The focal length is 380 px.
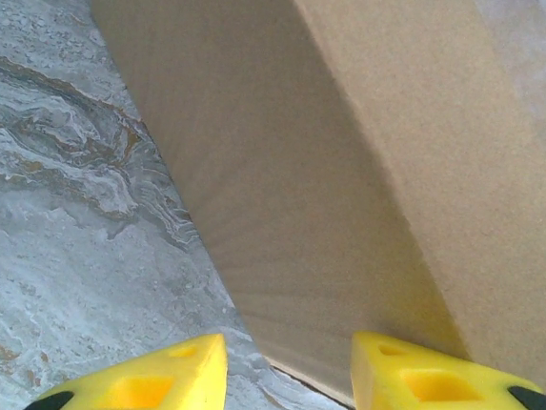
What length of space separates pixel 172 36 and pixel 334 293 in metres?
0.101

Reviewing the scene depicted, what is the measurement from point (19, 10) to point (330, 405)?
0.285 meters

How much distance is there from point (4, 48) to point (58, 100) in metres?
0.036

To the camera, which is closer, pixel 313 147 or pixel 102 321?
pixel 313 147

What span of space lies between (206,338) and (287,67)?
2.51 inches

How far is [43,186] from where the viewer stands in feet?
0.628

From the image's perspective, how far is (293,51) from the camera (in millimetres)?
79

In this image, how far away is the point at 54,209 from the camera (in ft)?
0.626

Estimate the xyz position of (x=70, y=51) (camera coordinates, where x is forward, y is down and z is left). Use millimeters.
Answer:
(211, -86, 113)

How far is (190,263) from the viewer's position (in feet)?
0.691

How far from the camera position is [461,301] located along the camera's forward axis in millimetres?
71

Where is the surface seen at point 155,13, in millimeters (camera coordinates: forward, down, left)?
(134, -68, 42)

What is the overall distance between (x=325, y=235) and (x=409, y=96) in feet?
0.129

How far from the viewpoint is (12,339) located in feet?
0.568

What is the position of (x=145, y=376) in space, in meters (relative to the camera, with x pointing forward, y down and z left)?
(0.070, 0.032, 0.024)

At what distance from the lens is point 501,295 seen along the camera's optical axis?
74mm

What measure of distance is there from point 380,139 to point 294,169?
1.14 inches

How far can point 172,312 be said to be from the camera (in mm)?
202

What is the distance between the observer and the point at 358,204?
0.264ft

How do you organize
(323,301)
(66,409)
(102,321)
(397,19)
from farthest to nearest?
(102,321)
(323,301)
(397,19)
(66,409)

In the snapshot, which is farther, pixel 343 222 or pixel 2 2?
pixel 2 2

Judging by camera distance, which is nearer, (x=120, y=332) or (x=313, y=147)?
(x=313, y=147)

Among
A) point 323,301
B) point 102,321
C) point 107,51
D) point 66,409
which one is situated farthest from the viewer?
point 107,51
